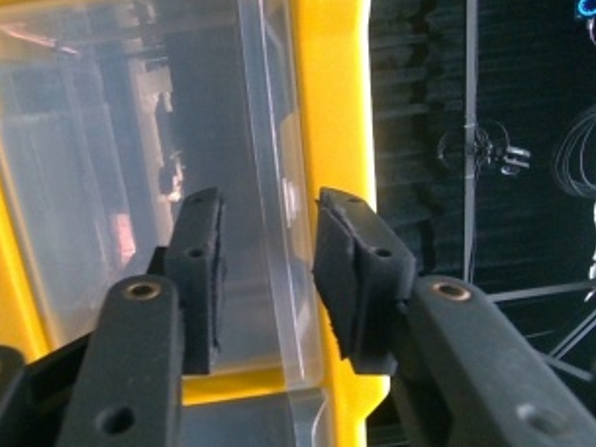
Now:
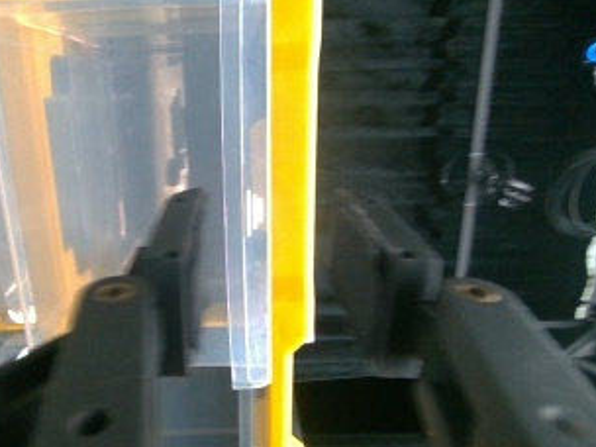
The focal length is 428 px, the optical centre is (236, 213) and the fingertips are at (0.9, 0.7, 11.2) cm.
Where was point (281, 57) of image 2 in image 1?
[318, 20]
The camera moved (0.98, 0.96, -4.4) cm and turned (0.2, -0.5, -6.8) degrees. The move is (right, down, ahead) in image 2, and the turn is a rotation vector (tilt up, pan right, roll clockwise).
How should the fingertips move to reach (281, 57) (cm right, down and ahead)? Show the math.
In image 1: (318, 20)
Lens distortion: small
Corrected for the turn = (318, 20) rotated by (-0.2, 0.5, 6.8) degrees = (344, 33)
Disparity in x = 344 - 281 = 63 px
Pixels from centre = 344 - 236 = 108 px
Depth = (focal length · move right - pixels from centre · move ahead) / disparity = (428 · 0.98 - 108 · (-4.4)) / 63 = (419.44 - (-475.2)) / 63 = 894.64 / 63 = 14.2 cm
Right of the camera = (x - centre x) · depth / focal length = (281 - 236) · 14.2 / 428 = 1.5 cm
Down from the camera = (y - centre y) · depth / focal length = (57 - 213) · 14.2 / 428 = -5.2 cm
From the fingertips = (right, down, depth) - fingertips = (1.5, -5.2, 14.2) - (0.9, 0.7, 11.2) = (0.6, -5.9, 3.0) cm
Would the fingertips close on that exact spot? no
